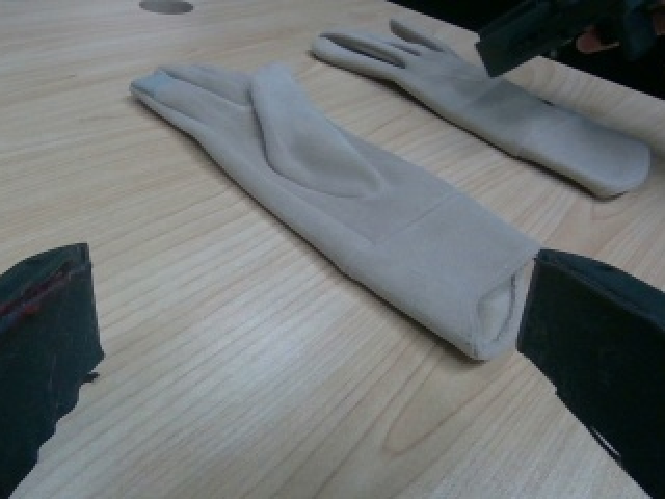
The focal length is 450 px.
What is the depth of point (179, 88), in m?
0.269
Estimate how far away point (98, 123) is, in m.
0.254
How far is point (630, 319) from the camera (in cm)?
6.7
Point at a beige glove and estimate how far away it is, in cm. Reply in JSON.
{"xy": [539, 132], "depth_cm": 28.4}
